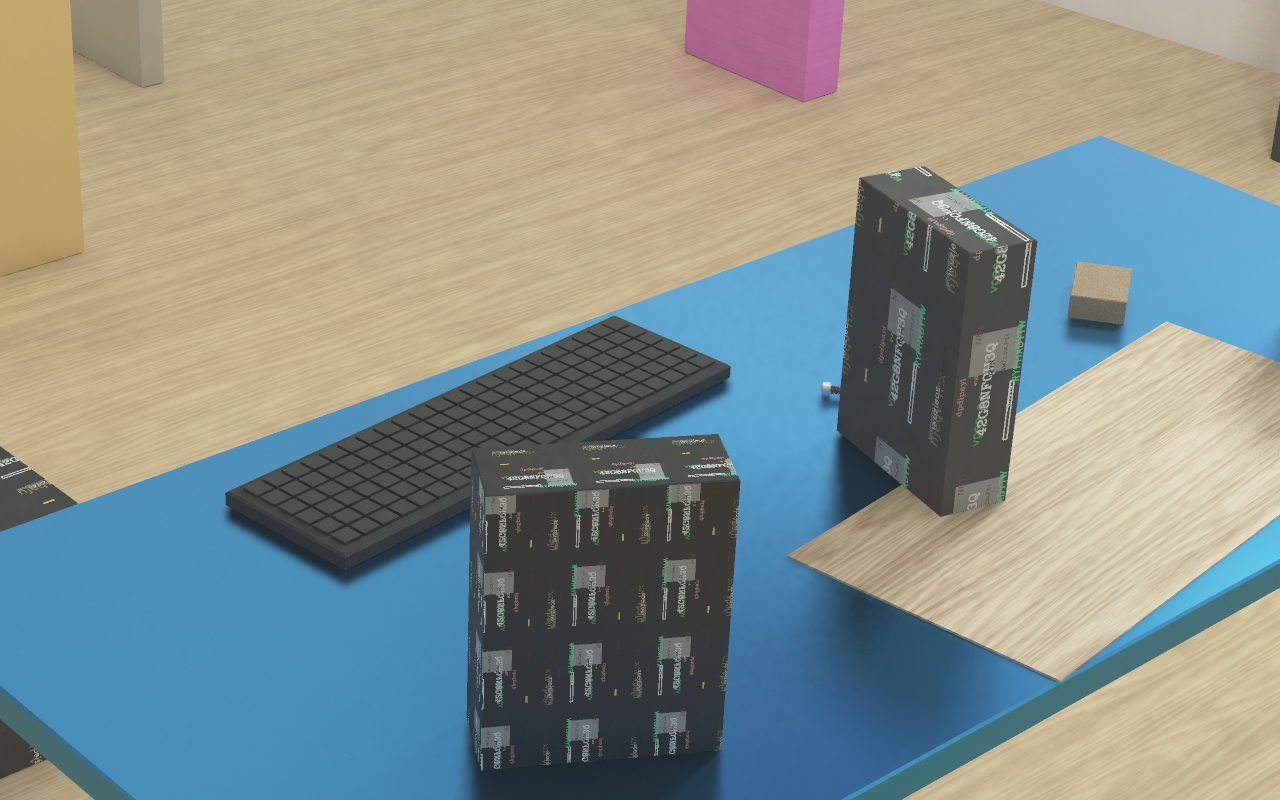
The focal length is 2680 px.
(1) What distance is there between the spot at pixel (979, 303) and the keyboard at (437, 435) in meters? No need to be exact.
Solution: That's roughly 0.4 m.
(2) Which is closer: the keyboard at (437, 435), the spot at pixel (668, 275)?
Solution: the keyboard at (437, 435)
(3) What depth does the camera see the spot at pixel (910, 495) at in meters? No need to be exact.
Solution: That's 2.1 m.
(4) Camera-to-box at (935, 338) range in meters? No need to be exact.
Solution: About 2.0 m.
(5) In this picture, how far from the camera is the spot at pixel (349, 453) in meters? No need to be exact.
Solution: 2.1 m or so.
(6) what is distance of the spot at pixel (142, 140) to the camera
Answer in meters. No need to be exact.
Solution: The spot at pixel (142, 140) sits about 4.8 m away.
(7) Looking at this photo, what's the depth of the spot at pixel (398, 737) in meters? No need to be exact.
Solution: Somewhere near 1.8 m.
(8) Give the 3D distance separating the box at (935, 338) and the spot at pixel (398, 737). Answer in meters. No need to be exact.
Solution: Looks like 0.5 m.
